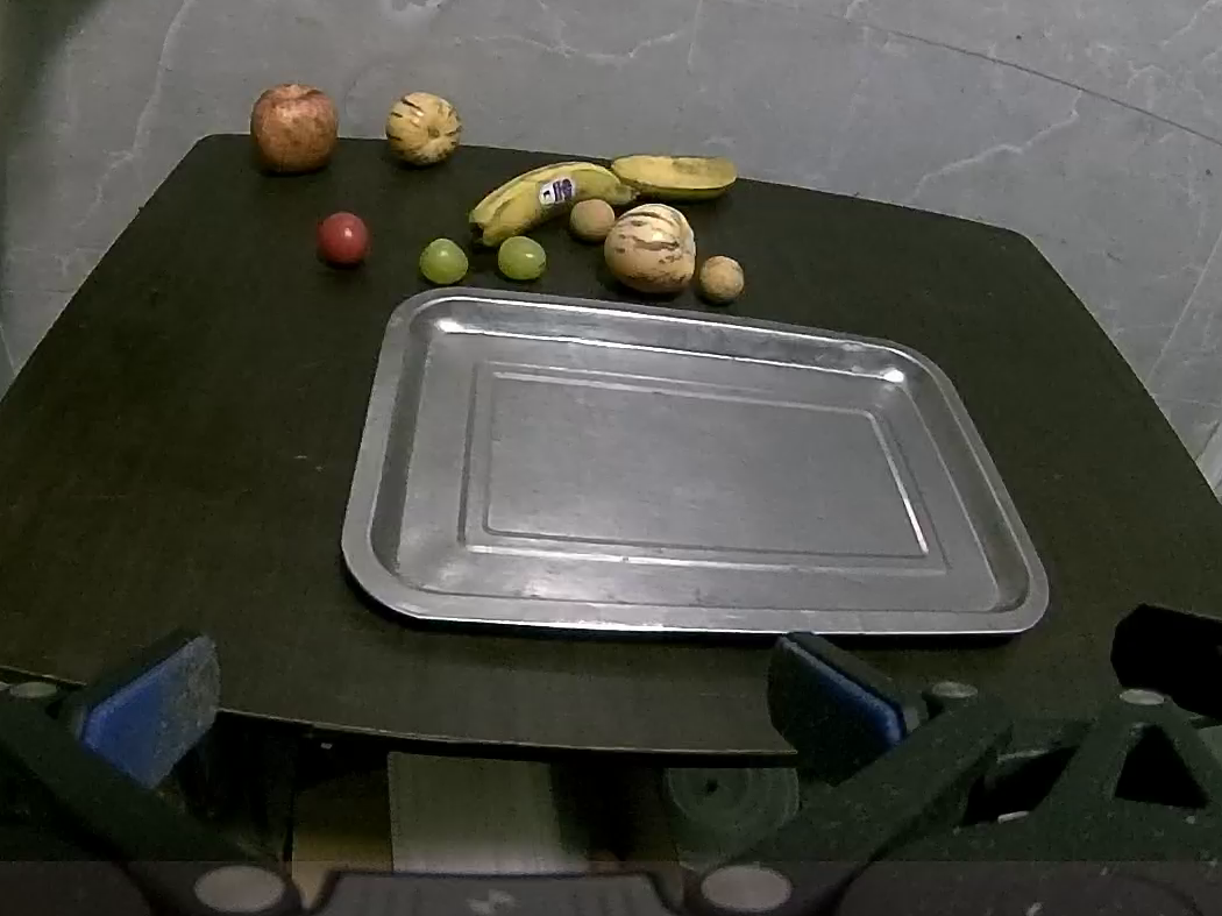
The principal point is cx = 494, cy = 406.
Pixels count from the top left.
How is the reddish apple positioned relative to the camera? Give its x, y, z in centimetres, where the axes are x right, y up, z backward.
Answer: (-8.4, 10.5, -47.6)
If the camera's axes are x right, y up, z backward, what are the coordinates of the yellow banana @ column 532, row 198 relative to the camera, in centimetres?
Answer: (2.7, 13.5, -51.2)
